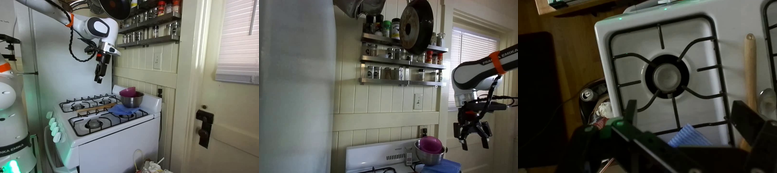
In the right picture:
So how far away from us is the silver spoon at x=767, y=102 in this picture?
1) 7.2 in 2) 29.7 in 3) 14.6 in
3)
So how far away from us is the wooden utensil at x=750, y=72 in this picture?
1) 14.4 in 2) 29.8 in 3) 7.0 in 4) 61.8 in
1)
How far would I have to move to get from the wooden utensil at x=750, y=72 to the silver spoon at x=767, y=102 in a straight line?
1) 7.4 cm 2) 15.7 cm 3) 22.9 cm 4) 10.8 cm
1)
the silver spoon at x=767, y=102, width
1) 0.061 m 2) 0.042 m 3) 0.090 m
2)
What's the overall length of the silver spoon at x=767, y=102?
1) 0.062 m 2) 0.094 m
1)
